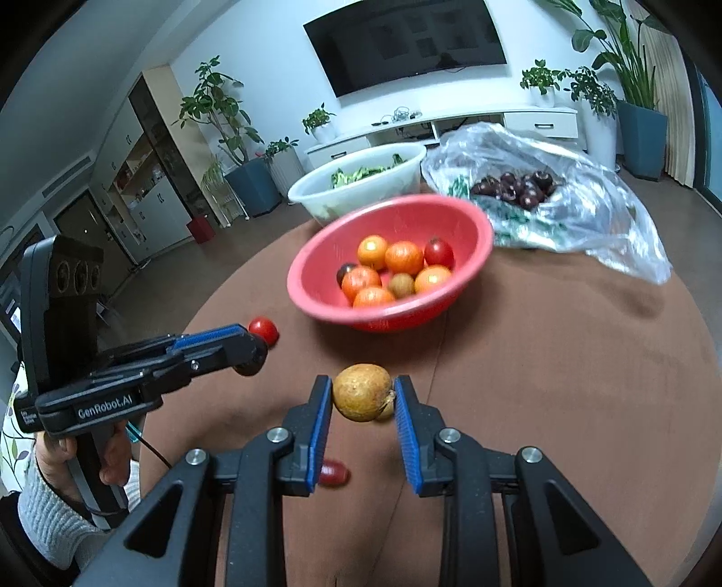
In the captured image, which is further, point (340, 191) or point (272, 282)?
point (272, 282)

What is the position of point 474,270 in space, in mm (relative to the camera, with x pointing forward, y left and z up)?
(179, -78, 30)

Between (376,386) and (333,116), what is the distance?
241.5 centimetres

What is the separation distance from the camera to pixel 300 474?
0.213ft

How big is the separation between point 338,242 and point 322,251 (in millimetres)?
25

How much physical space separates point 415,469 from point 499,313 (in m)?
0.19

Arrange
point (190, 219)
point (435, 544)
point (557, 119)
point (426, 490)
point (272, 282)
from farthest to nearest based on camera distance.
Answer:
point (190, 219), point (557, 119), point (272, 282), point (435, 544), point (426, 490)

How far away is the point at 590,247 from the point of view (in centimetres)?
18.0

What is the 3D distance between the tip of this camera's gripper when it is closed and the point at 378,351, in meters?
0.11

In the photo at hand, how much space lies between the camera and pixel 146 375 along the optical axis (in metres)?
0.10

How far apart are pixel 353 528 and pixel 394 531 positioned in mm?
27

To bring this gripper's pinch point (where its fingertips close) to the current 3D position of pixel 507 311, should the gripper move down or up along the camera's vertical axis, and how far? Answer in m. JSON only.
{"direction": "up", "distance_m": 0.038}

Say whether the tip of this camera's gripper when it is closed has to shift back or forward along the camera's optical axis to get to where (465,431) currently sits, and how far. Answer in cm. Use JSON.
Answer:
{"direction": "forward", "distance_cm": 3.3}

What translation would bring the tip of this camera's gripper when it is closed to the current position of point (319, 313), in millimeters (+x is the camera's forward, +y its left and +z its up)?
(74, 33, 37)

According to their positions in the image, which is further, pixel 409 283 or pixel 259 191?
pixel 259 191

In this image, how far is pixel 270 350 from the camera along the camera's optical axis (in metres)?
0.29

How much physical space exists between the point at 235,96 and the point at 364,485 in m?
2.99

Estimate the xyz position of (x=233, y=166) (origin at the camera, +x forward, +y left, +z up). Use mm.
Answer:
(2286, 1299, 1473)

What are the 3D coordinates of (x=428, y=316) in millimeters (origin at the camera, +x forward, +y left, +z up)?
(218, -53, -2)

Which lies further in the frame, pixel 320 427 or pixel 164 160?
pixel 164 160

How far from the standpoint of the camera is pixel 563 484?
48mm

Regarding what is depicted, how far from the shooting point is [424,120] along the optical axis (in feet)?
4.93

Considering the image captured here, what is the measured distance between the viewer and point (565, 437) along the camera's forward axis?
0.13m

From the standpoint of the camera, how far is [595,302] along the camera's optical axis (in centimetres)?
18.3

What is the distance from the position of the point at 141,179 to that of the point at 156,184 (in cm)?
45.5

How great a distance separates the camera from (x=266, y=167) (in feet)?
7.17

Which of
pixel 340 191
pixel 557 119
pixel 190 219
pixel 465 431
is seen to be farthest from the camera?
pixel 190 219
